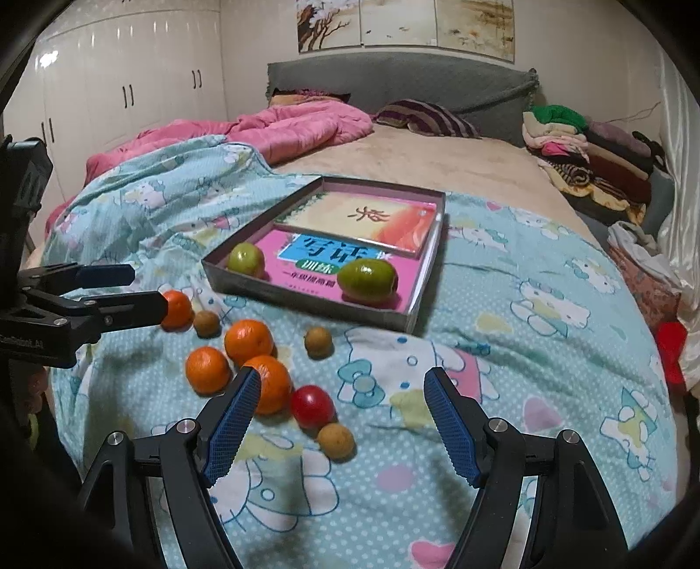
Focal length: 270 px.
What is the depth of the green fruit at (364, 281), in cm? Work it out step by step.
Actual span ≈ 5.3 cm
Edges: (337, 281), (397, 281)
Apparent span = 397 − 337 = 60 px
Distance from the camera = focal length × actual span / apparent span = 270 × 5.3 / 60 = 23.9 cm
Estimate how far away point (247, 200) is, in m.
0.456
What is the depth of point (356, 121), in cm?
111.0
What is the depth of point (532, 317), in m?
0.208
